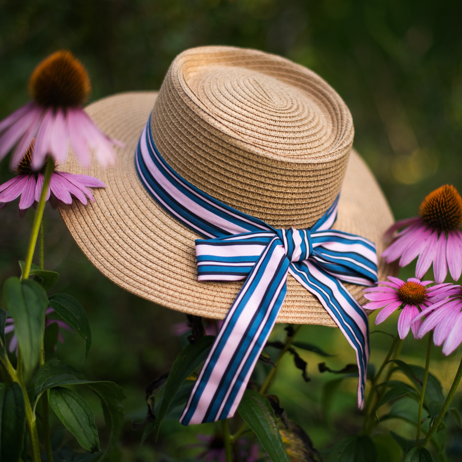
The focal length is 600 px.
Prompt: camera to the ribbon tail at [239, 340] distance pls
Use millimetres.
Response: 547 mm

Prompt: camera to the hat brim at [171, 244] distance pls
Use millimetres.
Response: 586 mm

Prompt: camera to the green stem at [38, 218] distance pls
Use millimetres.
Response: 483 mm

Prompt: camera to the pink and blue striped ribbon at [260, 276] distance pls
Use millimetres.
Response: 570 mm

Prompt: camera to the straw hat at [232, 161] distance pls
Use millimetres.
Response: 567 mm

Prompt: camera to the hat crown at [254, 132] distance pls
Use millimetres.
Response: 587 mm

